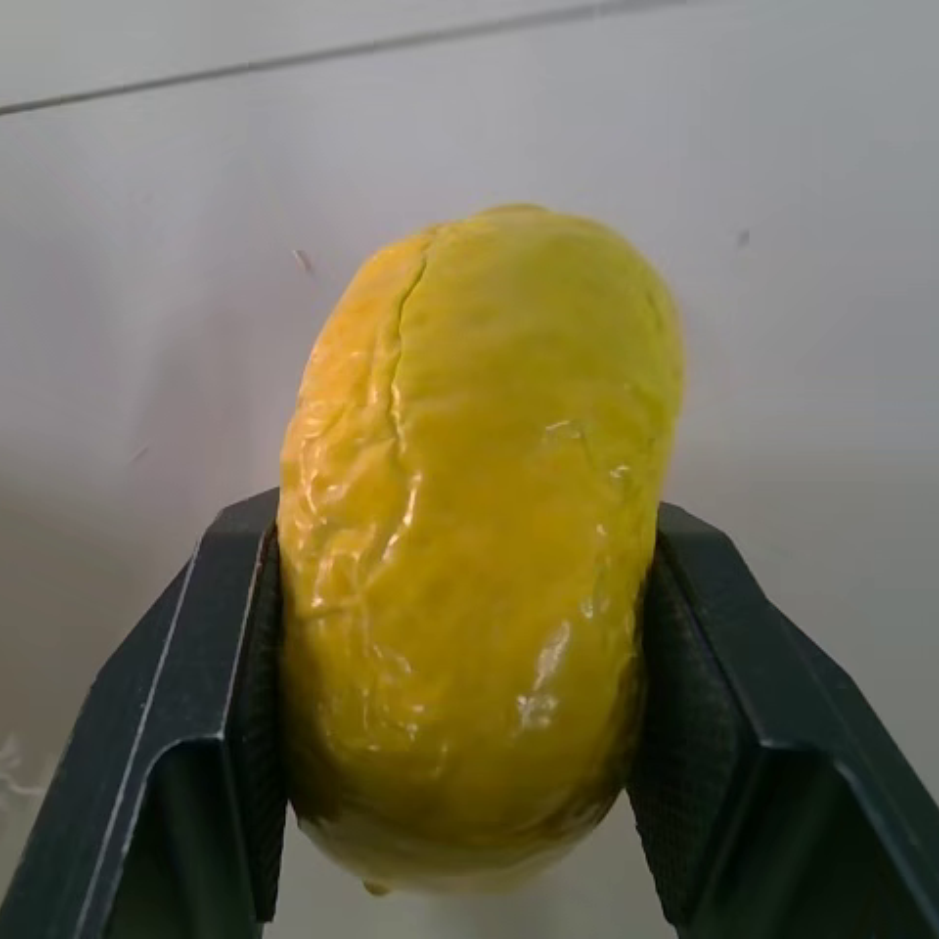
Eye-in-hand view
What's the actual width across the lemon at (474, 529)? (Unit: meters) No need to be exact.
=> 0.03 meters
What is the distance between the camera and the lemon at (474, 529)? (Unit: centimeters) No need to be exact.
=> 6 centimeters
